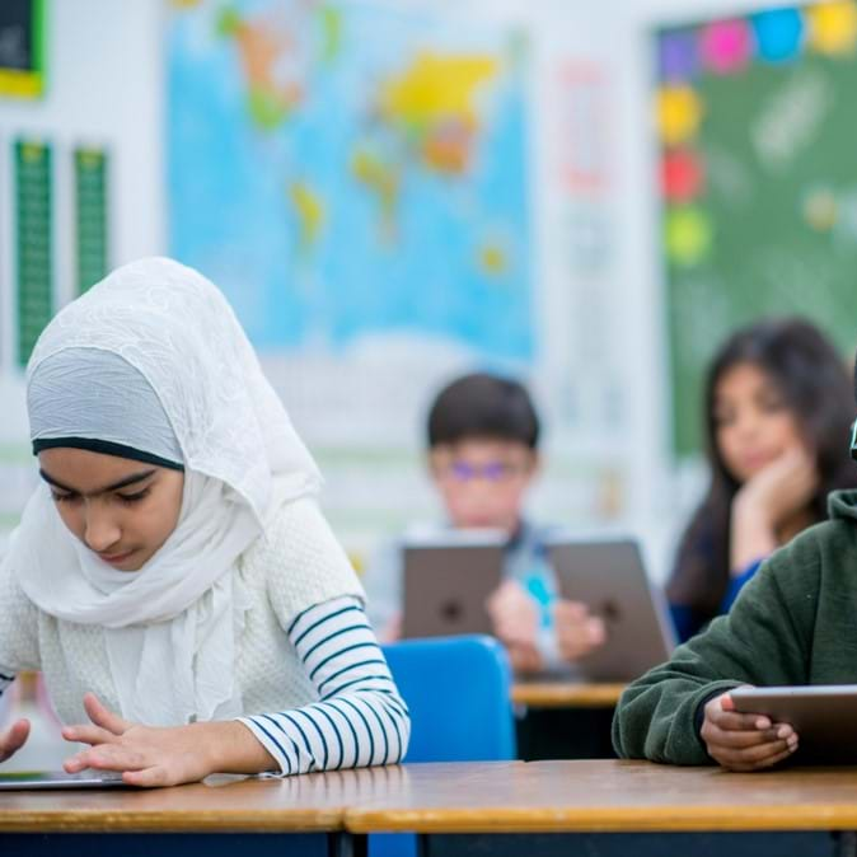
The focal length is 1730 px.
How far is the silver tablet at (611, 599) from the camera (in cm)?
323.2
